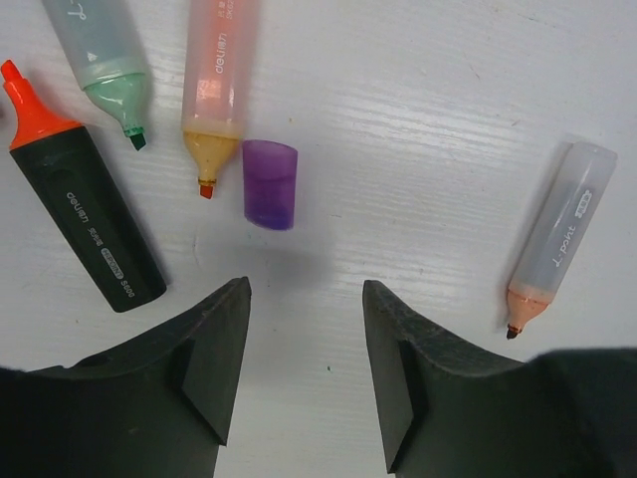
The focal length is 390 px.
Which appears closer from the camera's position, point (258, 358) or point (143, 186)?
point (143, 186)

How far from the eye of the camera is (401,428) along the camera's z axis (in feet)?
0.264

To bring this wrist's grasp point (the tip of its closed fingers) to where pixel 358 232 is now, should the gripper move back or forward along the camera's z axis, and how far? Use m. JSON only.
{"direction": "forward", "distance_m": 0.032}

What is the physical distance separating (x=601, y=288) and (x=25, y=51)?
289 millimetres

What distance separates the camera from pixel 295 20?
0.503 ft

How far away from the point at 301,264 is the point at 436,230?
0.067 m

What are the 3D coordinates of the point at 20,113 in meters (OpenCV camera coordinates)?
(-0.106, -0.047, 0.136)

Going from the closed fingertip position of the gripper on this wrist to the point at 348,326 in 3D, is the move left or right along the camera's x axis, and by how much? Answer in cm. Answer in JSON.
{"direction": "right", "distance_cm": 1.9}

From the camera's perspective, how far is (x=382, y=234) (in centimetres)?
18.4

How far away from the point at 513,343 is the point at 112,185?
0.694ft

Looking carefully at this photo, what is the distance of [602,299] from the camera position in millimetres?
215

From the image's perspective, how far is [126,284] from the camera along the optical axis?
0.158 m

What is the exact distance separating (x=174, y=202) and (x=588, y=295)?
220 millimetres

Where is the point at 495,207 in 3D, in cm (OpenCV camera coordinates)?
(8.5, -1.8, 18.9)

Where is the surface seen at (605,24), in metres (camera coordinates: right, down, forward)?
(0.128, -0.099, 0.174)

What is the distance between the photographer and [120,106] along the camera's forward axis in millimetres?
142

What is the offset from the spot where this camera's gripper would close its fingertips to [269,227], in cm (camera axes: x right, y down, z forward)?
(-1.6, -2.3, 1.4)

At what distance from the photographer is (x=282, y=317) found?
187 millimetres

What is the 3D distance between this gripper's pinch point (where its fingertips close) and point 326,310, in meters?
0.044

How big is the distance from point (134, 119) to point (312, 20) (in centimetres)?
7.9

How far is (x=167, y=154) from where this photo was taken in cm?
15.9

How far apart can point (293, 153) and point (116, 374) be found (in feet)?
0.392

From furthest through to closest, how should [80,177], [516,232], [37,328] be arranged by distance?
[516,232]
[37,328]
[80,177]

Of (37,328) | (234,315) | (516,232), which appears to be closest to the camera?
(234,315)

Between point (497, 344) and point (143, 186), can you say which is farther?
point (497, 344)

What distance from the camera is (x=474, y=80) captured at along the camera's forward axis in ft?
0.561

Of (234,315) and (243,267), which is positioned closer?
(234,315)
